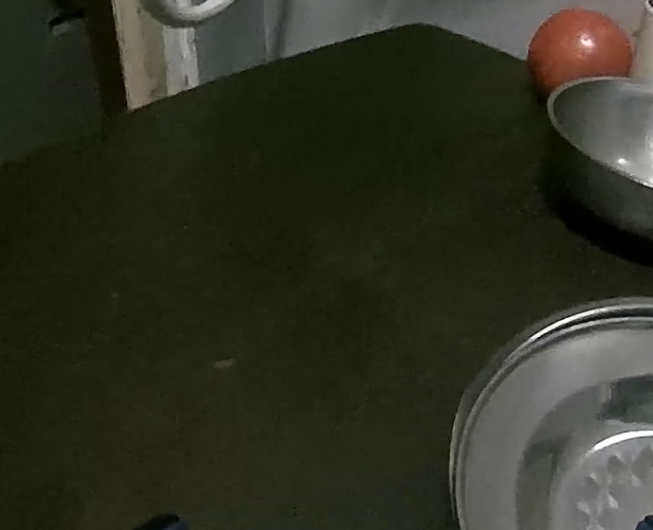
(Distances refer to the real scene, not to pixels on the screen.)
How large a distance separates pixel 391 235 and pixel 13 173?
22.8 cm

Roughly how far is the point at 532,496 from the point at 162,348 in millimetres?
155

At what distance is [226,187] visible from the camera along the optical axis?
367mm

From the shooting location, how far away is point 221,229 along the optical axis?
33.7 cm

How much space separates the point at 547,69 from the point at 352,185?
0.160 meters

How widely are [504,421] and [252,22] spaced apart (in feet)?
2.147

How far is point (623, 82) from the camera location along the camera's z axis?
0.358 m

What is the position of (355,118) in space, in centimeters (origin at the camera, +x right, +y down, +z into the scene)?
(1.6, -9.0, 42.7)

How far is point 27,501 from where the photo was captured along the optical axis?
0.220 m

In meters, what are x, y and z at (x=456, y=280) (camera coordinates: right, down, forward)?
(0.057, 0.007, 0.305)

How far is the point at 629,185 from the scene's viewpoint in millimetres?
284

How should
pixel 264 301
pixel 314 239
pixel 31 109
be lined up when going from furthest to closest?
pixel 31 109, pixel 314 239, pixel 264 301

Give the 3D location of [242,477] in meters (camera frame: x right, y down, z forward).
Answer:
(-0.029, 0.070, 0.228)

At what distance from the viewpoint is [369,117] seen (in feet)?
1.400

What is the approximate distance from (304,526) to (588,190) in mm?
197

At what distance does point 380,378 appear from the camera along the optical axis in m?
0.262

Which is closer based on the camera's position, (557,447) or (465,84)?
(557,447)

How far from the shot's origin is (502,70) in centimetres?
49.2

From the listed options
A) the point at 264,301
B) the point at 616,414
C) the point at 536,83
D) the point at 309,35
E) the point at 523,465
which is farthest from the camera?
the point at 309,35

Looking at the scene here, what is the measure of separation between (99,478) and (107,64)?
26.19 inches

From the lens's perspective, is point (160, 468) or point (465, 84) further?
point (465, 84)

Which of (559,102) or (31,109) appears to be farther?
(31,109)

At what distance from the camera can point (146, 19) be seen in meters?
0.697
